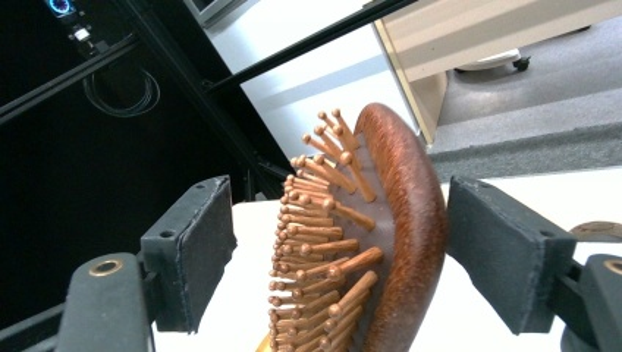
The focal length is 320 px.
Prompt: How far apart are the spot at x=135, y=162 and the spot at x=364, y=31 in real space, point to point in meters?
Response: 1.05 m or so.

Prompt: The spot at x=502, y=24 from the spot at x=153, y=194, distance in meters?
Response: Looks like 1.46 m.

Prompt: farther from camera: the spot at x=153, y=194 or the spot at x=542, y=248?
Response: That would be the spot at x=153, y=194.

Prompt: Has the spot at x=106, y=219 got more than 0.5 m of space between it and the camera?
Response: Yes

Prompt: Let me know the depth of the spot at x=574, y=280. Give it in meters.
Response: Roughly 0.06 m from the viewpoint.

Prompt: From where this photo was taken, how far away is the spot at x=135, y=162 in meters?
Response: Close to 1.30 m.

